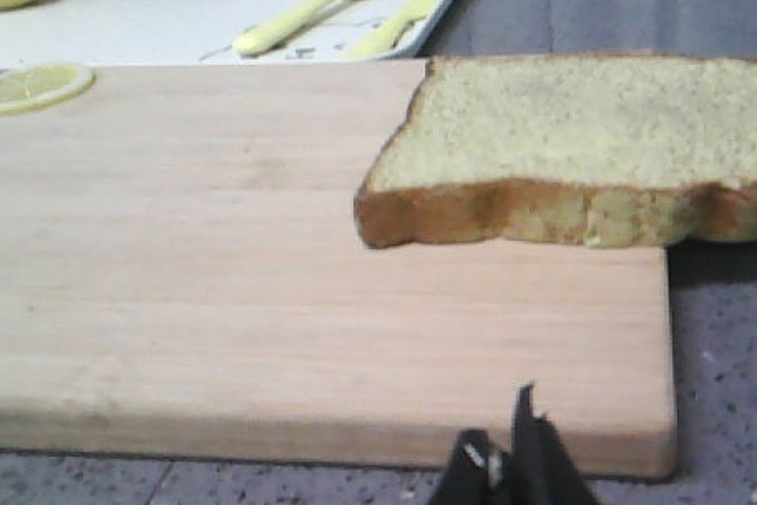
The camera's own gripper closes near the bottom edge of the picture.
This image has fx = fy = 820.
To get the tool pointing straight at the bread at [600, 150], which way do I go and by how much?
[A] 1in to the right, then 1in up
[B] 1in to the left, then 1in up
A
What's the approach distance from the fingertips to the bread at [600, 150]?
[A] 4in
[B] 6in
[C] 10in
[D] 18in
B
